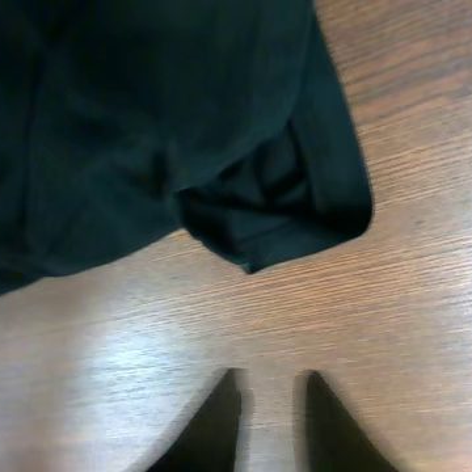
(1) What lateral correction lines the TCP up with the fabric near x=80, y=125 in m?
Solution: left 0.095 m
(2) What is the forward (approach-axis) distance from the jaw tips to the fabric near x=80, y=125 in m?
Solution: 0.141 m
